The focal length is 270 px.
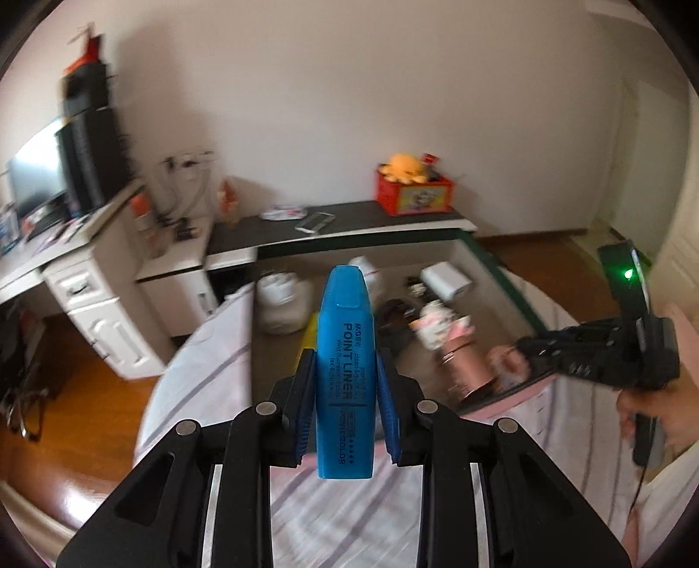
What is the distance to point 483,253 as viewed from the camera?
30.3 cm

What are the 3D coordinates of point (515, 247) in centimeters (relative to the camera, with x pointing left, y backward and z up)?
(-135.1, -178.6, 31.0)

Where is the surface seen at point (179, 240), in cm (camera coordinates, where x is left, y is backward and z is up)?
(67.3, -95.5, 19.2)

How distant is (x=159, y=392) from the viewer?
21.6 centimetres

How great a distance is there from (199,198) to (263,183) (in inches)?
11.84

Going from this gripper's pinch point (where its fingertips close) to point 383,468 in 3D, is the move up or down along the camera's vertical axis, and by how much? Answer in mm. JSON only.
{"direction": "down", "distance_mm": 108}

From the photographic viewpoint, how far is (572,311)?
4.144ft

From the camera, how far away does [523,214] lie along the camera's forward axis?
66.24 inches

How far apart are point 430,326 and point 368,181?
114.5cm

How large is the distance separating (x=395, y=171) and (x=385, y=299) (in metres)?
0.933

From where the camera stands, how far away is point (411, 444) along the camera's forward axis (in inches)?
2.63

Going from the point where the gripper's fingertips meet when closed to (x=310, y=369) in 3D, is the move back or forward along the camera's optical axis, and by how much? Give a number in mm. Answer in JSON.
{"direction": "back", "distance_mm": 28}

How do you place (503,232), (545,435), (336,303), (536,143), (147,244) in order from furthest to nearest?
(503,232) > (536,143) > (147,244) > (545,435) > (336,303)

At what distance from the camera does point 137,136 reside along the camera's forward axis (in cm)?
76.0

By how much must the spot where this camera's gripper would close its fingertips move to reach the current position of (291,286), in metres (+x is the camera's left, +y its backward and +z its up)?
(0.049, -0.126, 0.035)

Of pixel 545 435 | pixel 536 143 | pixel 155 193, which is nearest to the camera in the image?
pixel 545 435

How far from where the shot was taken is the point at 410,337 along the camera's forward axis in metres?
0.255

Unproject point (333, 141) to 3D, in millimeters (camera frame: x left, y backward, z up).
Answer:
(41, -1074, 647)

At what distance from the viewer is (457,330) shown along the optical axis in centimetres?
23.4

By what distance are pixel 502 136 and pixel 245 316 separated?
1709 millimetres

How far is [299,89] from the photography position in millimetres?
884

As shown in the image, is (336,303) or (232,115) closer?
(336,303)

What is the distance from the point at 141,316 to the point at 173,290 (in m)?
0.173

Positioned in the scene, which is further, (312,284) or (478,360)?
(312,284)

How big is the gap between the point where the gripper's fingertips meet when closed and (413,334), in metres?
0.148

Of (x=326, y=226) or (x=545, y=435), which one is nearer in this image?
(x=545, y=435)

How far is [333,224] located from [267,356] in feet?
2.994
